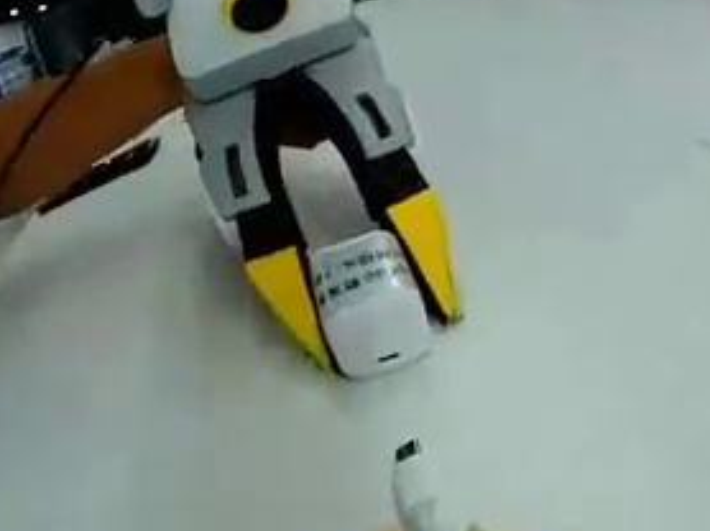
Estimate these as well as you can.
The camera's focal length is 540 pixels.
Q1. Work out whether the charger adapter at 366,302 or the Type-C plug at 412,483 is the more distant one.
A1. The charger adapter

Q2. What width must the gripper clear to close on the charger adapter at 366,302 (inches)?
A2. 1.4 in

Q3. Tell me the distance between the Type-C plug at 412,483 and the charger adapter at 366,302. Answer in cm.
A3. 6.3 cm

